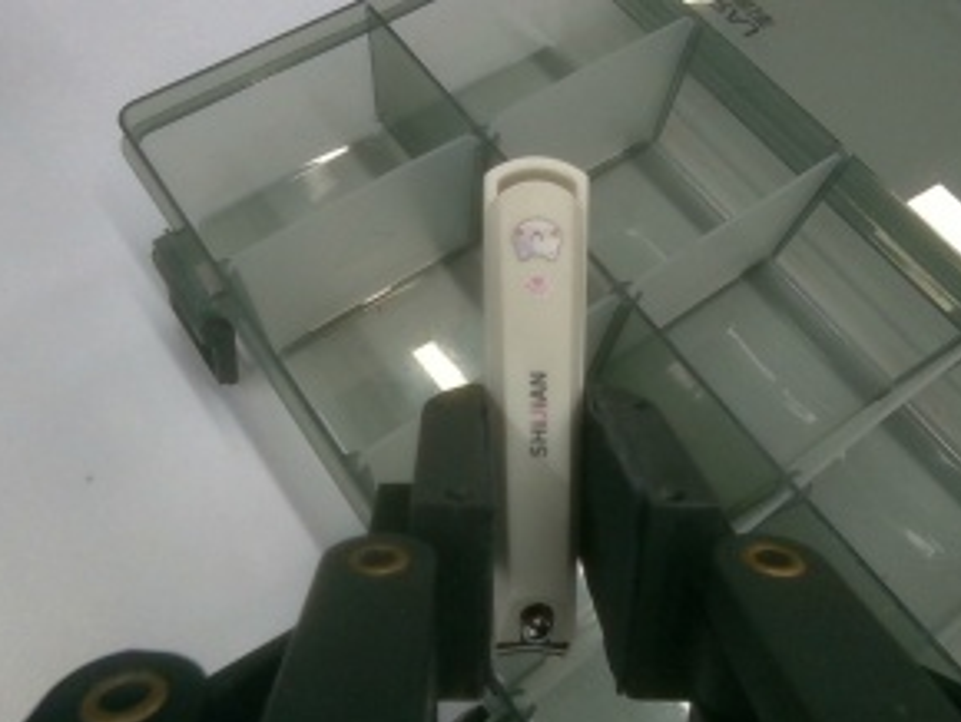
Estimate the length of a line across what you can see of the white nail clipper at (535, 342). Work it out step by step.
Physical span ≈ 6.2 cm
Endpoints: (535, 157), (535, 647)
Apparent span = 647 - 157 = 490 px
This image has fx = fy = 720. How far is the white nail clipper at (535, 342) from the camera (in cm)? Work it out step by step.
Distance = focal length × physical span / apparent span = 720 × 6.2 / 490 = 9.1 cm
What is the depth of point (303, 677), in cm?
5.3
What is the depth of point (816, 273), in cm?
19.1
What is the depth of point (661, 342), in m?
0.14
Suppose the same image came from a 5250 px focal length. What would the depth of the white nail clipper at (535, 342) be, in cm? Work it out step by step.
Distance = focal length × physical span / apparent span = 5250 × 6.2 / 490 = 66.4 cm
